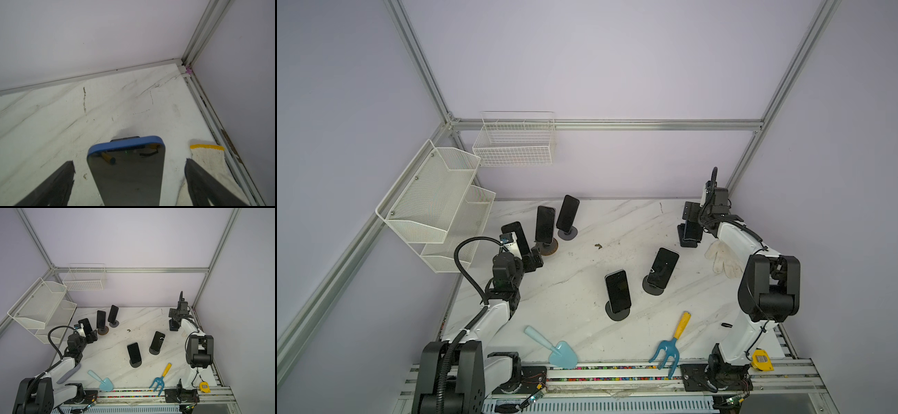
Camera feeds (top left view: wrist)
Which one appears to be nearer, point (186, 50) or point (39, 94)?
point (39, 94)

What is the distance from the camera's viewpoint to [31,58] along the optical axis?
250 mm

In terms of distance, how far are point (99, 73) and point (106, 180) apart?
284 millimetres

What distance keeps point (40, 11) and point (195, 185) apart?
31.1 cm

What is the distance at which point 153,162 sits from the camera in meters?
0.113

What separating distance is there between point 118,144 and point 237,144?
1.110 ft

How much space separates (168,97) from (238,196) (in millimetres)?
212

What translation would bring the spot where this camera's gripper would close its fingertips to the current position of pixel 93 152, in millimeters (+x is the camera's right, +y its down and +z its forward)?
(-28, -9, 0)

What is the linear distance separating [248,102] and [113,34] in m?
0.323

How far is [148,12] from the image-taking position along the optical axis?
0.802 ft

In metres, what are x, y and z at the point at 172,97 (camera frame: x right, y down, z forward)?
(0.089, -0.015, 0.312)

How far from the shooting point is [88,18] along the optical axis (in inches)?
8.59

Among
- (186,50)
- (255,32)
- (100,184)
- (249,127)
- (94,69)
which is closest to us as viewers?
(100,184)

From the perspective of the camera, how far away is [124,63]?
348mm

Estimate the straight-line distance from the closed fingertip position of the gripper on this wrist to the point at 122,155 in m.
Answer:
0.009

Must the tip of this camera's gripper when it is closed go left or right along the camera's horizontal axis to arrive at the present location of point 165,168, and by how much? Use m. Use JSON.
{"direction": "right", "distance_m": 0.063}

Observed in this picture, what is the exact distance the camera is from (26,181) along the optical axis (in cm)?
21.2

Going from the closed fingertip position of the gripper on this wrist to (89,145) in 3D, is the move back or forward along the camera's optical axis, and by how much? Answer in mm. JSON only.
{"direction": "forward", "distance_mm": 152}

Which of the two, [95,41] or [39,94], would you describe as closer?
[95,41]

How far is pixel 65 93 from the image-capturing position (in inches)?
11.54

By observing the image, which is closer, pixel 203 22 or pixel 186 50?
pixel 203 22

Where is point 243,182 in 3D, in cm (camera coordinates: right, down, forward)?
(23.3, 16.5, 28.3)

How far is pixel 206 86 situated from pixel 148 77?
180 millimetres

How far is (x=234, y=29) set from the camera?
258mm

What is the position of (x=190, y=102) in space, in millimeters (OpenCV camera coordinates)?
(133, -2, 309)

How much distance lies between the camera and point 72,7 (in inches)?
7.69

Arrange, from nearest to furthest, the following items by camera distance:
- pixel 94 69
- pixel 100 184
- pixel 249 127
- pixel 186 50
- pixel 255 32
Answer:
pixel 100 184, pixel 255 32, pixel 249 127, pixel 94 69, pixel 186 50
